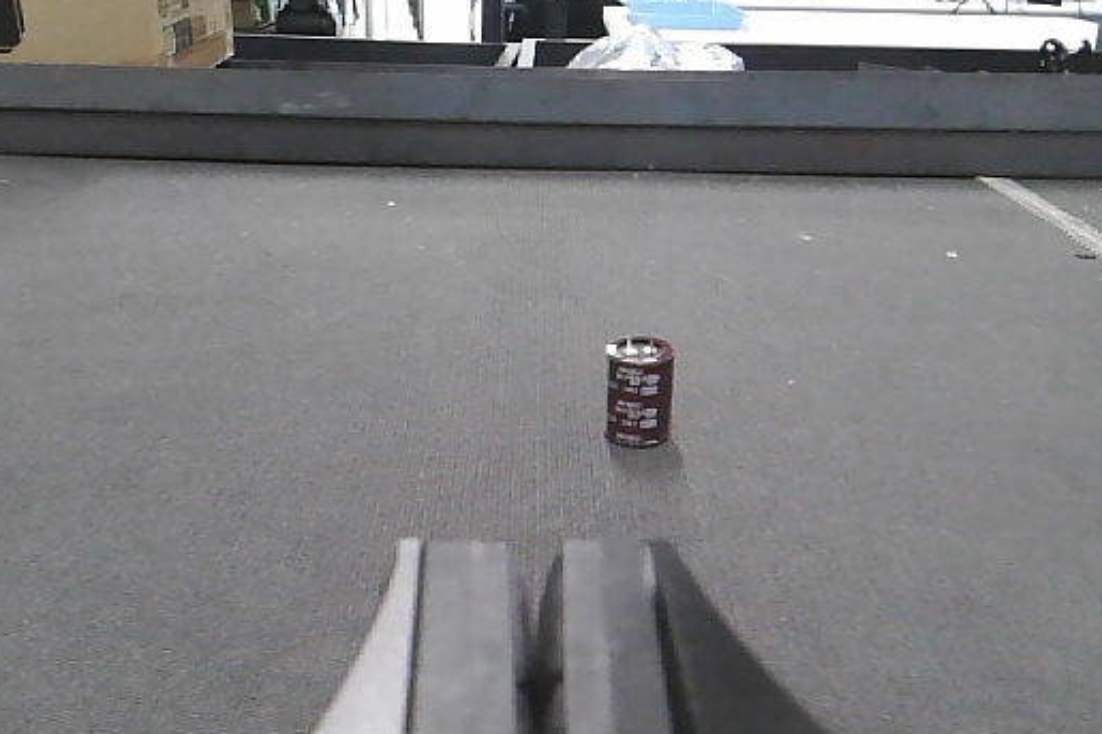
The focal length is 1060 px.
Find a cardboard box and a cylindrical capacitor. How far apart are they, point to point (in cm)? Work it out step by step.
Cardboard box: pixel (90, 11), depth: about 88.3 cm
Cylindrical capacitor: pixel (636, 360), depth: about 45.0 cm
Offset in the image plane: about 49.5 cm
Depth offset = 88.3 - 45.0 = 43.3 cm
Total distance = sqrt(offset in the image plane^2 + depth offset^2) = sqrt(49.5^2 + 43.3^2) = 65.8 cm
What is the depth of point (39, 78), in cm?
87.2
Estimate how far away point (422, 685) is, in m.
0.09
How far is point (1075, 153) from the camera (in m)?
0.91
